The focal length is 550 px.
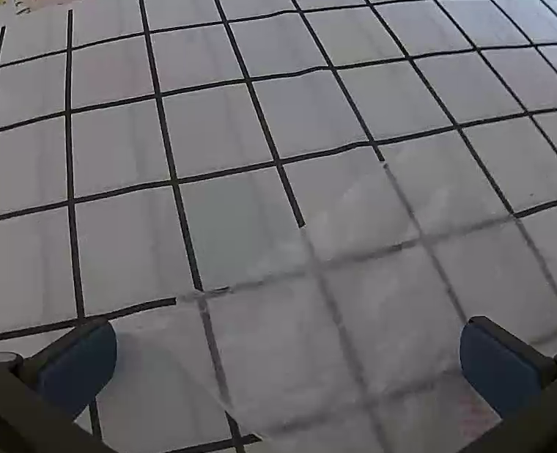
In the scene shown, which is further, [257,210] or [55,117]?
[55,117]

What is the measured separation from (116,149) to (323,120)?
82 millimetres

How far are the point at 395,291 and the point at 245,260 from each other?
0.05 m

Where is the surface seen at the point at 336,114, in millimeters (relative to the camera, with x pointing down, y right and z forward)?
(-45, 23, 217)

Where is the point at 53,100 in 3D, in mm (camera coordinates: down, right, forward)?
(-53, -97, 218)

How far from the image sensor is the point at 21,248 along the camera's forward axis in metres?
0.17

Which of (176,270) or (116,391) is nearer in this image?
(116,391)

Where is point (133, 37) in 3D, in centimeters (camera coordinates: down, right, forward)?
(-8.9, -6.9, 24.4)

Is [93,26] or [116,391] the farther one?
[93,26]

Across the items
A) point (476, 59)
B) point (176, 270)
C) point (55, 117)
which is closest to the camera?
point (176, 270)

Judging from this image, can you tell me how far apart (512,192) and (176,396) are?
140mm

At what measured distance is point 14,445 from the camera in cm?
7.1

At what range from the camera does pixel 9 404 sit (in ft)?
0.26

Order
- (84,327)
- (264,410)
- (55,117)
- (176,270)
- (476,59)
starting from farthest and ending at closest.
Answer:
1. (476,59)
2. (55,117)
3. (176,270)
4. (264,410)
5. (84,327)

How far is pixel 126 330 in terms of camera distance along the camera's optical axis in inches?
6.29

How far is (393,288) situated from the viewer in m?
0.17

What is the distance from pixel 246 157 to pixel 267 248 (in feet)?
0.13

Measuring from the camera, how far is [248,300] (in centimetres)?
16.7

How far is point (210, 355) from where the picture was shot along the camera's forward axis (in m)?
0.16

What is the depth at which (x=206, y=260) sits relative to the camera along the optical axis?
176 millimetres

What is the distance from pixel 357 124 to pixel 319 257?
0.215 feet

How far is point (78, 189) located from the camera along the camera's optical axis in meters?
0.19

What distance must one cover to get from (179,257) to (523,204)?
0.415 feet
